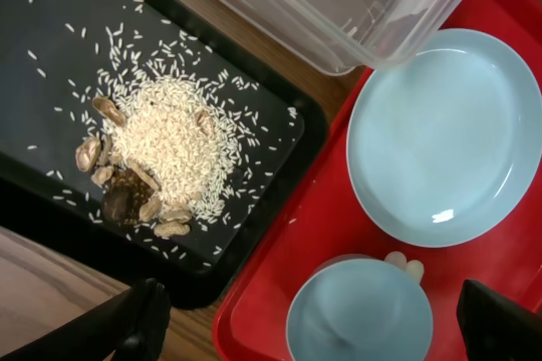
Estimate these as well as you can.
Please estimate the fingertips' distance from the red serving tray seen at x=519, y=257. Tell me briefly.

332 mm, roughly.

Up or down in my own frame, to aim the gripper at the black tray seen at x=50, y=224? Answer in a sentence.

In the tool frame, pointing straight at the black tray seen at x=50, y=224 requires the gripper to move down.

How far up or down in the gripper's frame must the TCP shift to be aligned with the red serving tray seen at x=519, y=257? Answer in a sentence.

It's 150 mm down in the gripper's frame.

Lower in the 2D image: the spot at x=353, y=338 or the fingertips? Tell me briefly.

In the 2D image, the spot at x=353, y=338 appears lower than the fingertips.

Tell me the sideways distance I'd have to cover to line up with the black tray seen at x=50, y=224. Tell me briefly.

195 mm to the left.

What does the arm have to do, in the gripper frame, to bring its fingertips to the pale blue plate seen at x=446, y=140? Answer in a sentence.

It's 121 mm to the right, 24 mm down and 211 mm forward in the gripper's frame.

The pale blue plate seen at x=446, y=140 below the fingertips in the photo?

No.

